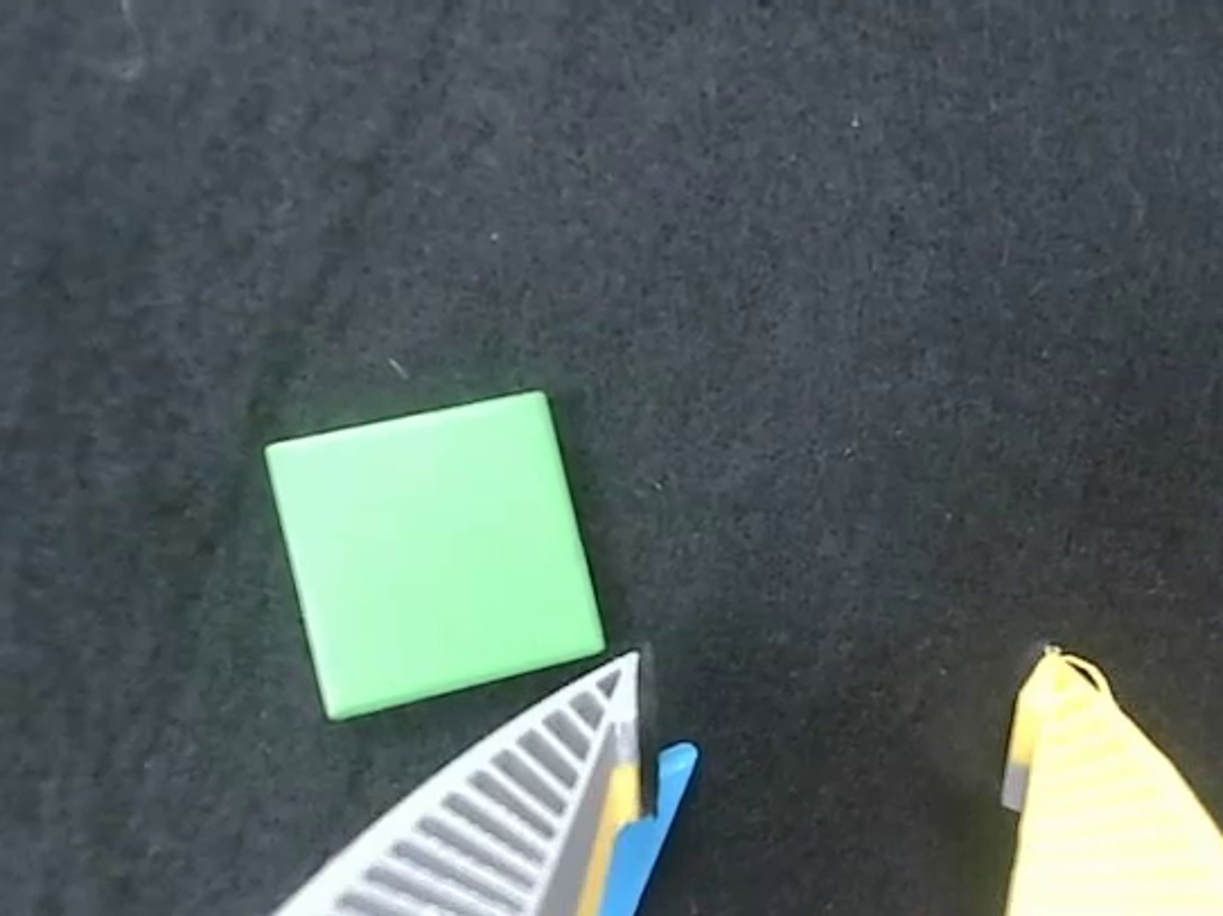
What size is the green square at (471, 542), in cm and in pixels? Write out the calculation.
Real size ≈ 3.4 cm
Edges: (297, 583), (574, 518)
Size in the image = √((574 − 297)² + (583 − 518)²) = 285 px
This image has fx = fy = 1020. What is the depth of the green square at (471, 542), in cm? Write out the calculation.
Distance from the camera = focal length × real size / size in the image = 1020 × 3.4 / 285 = 12.2 cm
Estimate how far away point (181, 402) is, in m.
0.132
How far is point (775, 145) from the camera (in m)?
0.148
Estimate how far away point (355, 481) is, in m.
0.125
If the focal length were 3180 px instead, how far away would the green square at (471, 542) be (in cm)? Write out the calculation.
Distance from the camera = focal length × real size / size in the image = 3180 × 3.4 / 285 = 37.9 cm
